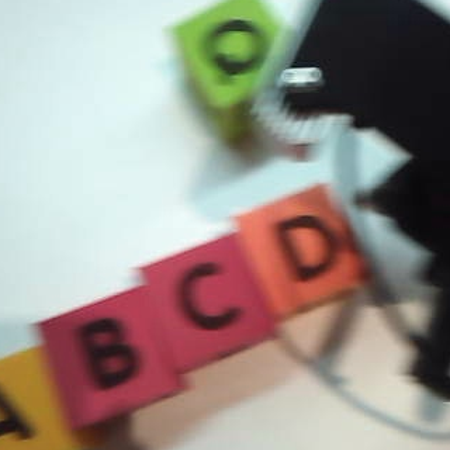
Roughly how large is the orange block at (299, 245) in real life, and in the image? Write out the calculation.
Physical size ~ 5.2 cm
Edges: (281, 200), (322, 300)
Size in pixels = sqrt((322 - 281)**2 + (300 - 200)**2) = 108 px
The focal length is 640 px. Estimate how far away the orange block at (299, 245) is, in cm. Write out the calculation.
Depth = focal length * physical size / size in pixels = 640 * 5.2 / 108 = 30.8 cm
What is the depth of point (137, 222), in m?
0.35
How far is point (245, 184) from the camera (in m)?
0.36
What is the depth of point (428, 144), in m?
0.21
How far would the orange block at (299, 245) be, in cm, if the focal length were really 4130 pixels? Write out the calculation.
Depth = focal length * physical size / size in pixels = 4130 * 5.2 / 108 = 198.9 cm
